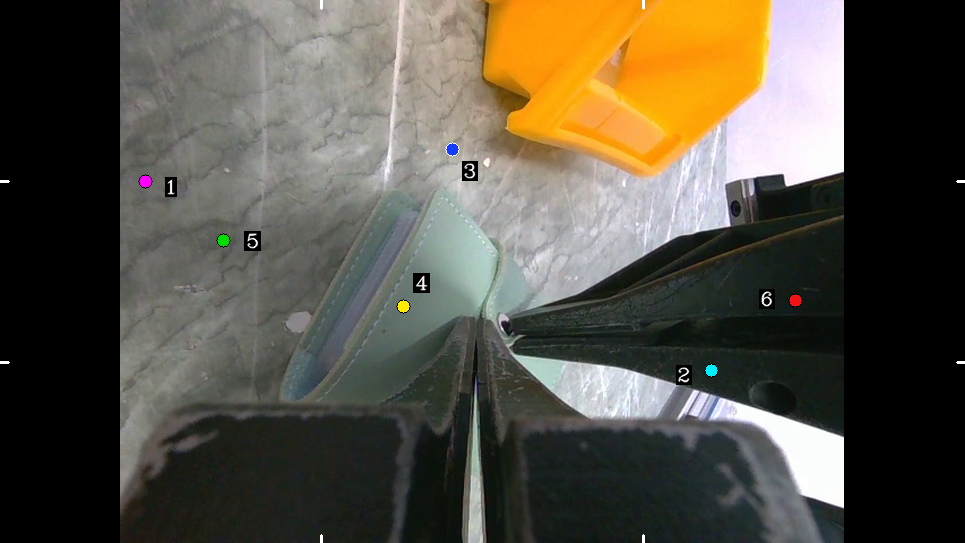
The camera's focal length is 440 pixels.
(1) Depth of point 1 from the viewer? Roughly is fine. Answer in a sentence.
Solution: It's about 0.10 m away.
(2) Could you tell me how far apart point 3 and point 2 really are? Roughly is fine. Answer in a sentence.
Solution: It comes to 0.11 m.
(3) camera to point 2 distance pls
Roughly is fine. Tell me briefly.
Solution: Maybe 0.11 m.
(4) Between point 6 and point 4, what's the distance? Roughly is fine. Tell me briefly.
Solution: Roughly 0.10 m.
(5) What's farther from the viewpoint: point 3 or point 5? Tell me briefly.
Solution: Probably point 3.
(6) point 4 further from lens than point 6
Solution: yep
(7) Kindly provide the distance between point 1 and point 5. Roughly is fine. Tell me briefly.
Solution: Just about 0.02 m.
